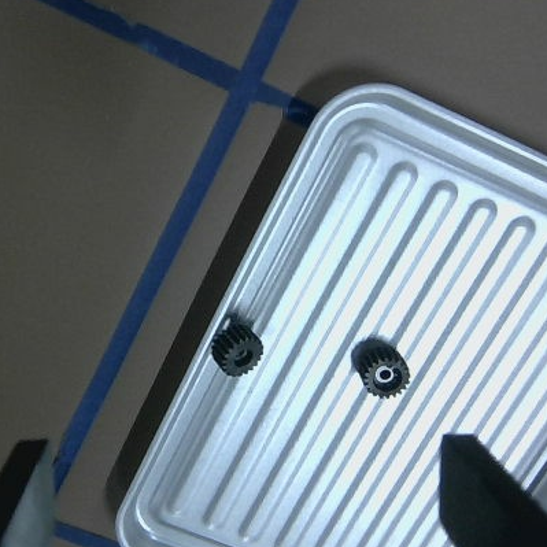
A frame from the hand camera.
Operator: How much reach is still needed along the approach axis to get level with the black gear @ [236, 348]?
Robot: 4.6 in
